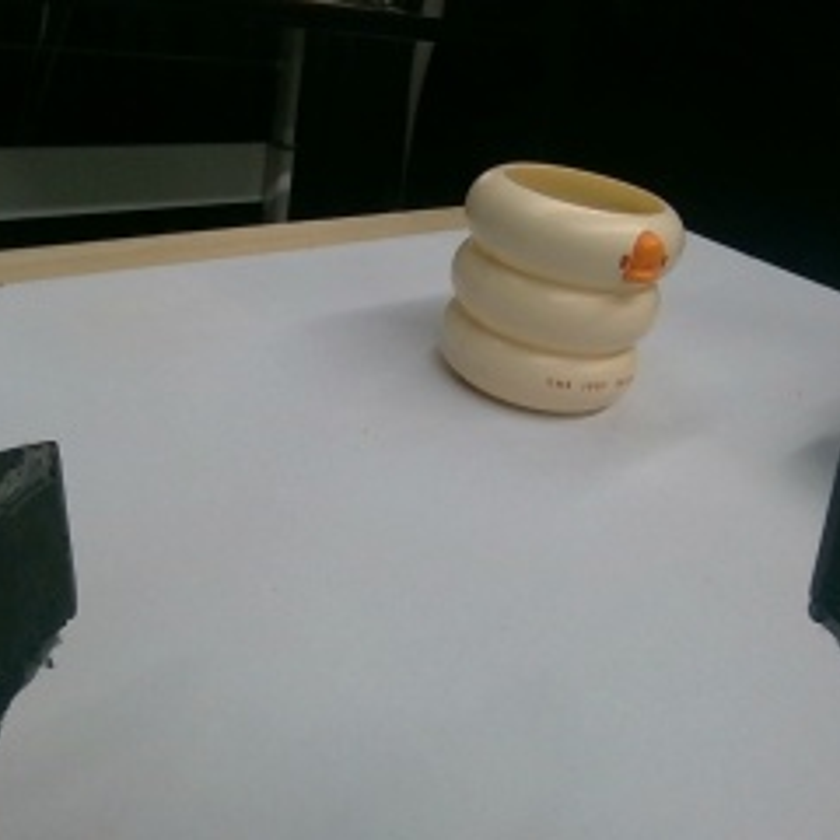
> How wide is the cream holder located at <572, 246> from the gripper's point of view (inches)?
3.9in
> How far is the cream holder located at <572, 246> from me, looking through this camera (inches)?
12.7in
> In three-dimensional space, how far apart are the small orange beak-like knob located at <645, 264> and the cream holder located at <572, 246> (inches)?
1.3in
